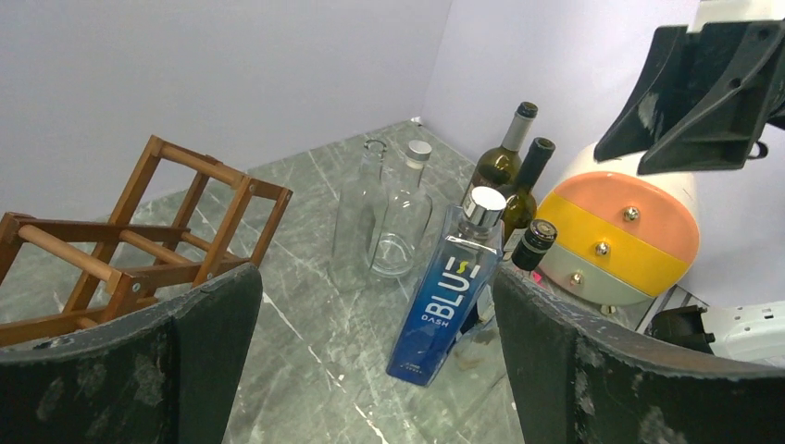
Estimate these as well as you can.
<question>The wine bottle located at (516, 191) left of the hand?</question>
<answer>No.</answer>
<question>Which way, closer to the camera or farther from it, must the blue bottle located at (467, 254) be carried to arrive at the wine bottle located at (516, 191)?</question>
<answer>Farther.</answer>
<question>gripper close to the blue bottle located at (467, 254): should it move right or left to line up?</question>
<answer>Right.</answer>
